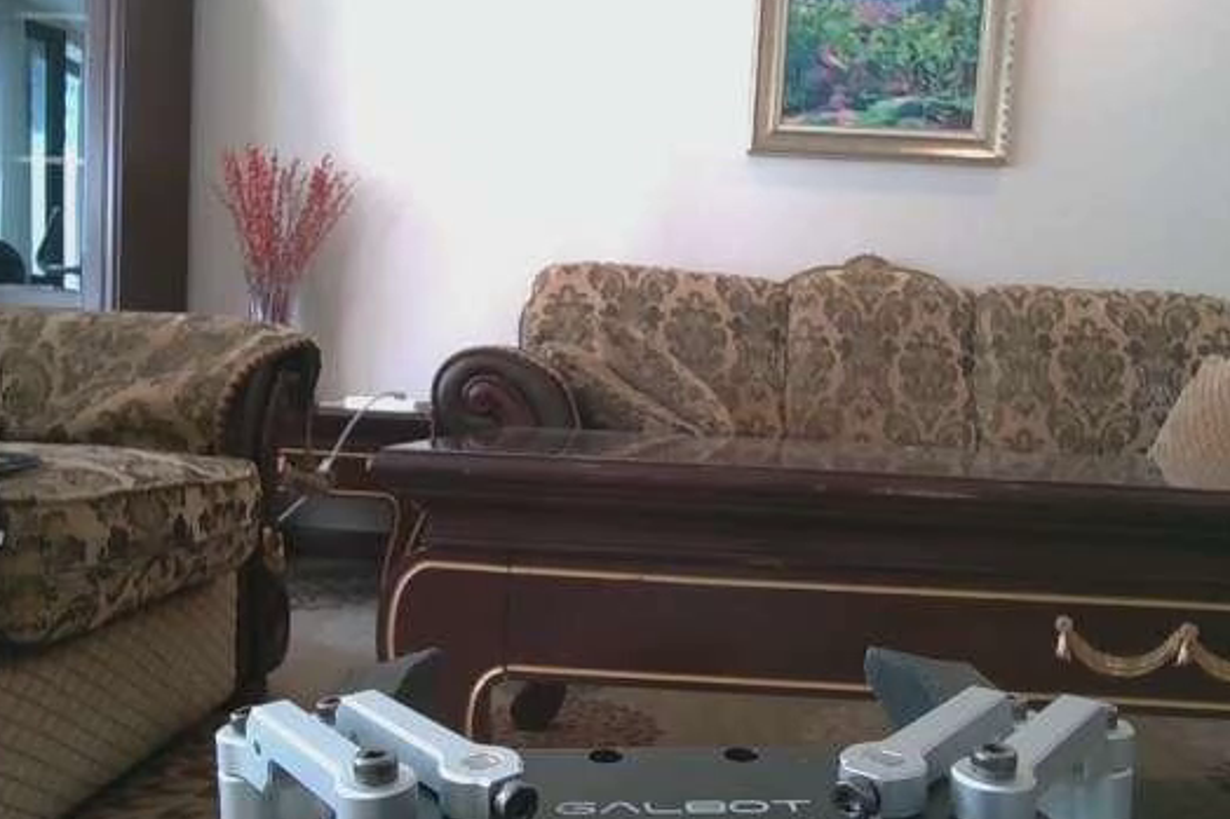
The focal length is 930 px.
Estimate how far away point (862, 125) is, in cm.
283.3
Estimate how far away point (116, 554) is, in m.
1.02
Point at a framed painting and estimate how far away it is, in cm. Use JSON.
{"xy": [886, 38], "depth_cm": 280.9}
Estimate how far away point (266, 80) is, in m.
2.90
